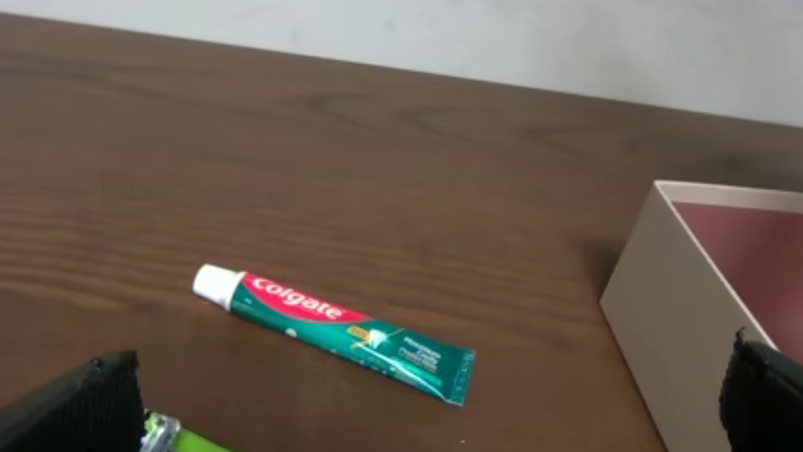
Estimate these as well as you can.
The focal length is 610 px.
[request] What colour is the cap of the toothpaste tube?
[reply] The cap is white.
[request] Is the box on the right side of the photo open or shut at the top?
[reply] Open at the top
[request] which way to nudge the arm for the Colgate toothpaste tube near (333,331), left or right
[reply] left
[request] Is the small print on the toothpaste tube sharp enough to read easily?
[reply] No, the image is somewhat soft, so the small print is blurry.
